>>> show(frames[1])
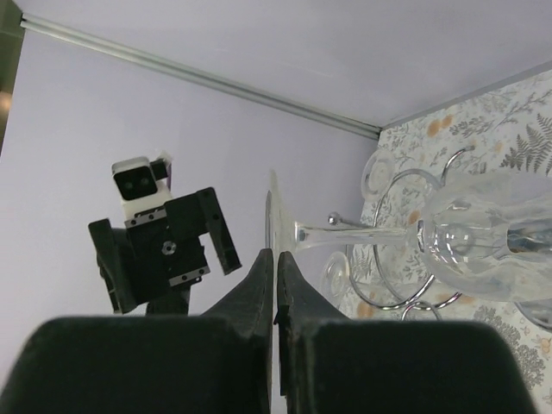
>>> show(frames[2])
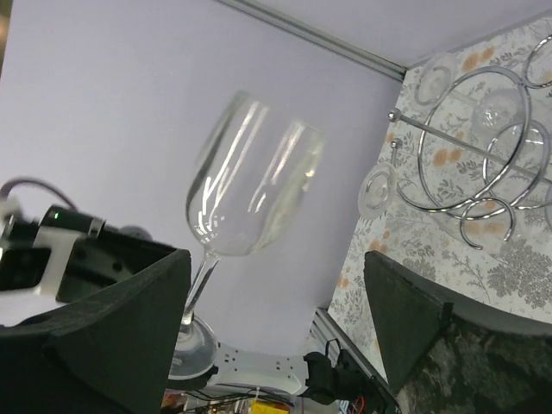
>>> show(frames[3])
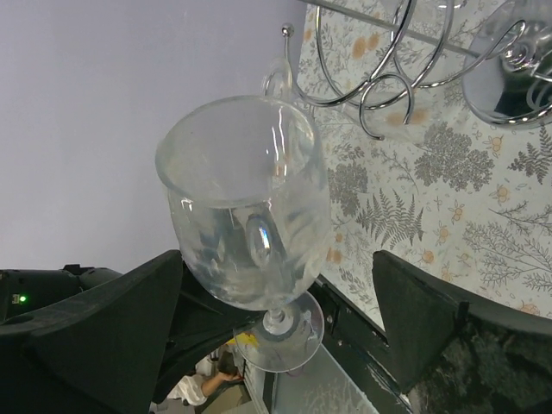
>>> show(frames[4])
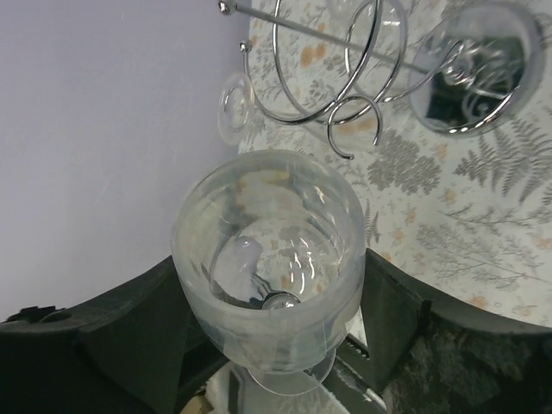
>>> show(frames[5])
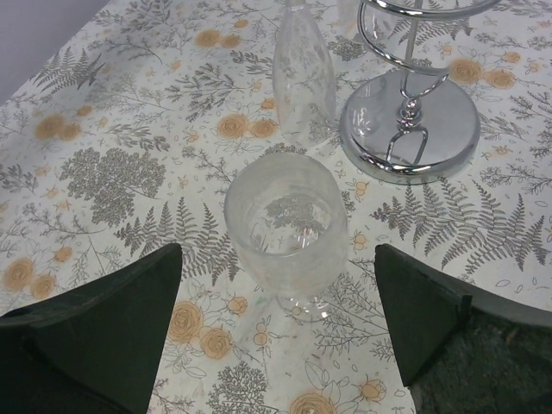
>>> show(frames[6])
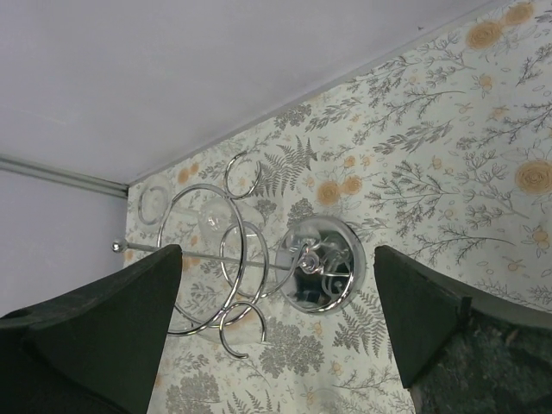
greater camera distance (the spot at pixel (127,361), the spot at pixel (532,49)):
the spot at pixel (532,49)
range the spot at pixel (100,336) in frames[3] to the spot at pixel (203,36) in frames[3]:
85.4 centimetres
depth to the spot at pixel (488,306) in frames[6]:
8.0 centimetres
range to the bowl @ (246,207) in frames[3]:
11.4 centimetres
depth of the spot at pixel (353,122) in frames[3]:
63.9 centimetres
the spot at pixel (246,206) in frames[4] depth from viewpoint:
15.5 centimetres
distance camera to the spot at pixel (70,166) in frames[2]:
81.0 centimetres
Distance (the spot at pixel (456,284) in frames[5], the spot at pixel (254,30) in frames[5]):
50.1 centimetres
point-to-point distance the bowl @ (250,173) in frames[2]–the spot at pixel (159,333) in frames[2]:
10.3 centimetres
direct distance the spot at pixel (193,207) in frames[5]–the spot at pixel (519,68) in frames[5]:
41.3 centimetres
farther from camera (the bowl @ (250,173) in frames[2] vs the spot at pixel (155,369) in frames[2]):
the bowl @ (250,173) in frames[2]
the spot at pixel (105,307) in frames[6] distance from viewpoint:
8.6 centimetres
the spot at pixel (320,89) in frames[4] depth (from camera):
61.0 centimetres
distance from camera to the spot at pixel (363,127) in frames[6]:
51.5 centimetres
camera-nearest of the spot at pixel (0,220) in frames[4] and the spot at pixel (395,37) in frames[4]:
the spot at pixel (395,37) in frames[4]
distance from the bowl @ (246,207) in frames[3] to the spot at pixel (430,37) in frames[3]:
47.8 centimetres
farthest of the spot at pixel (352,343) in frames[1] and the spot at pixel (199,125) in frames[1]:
the spot at pixel (199,125) in frames[1]
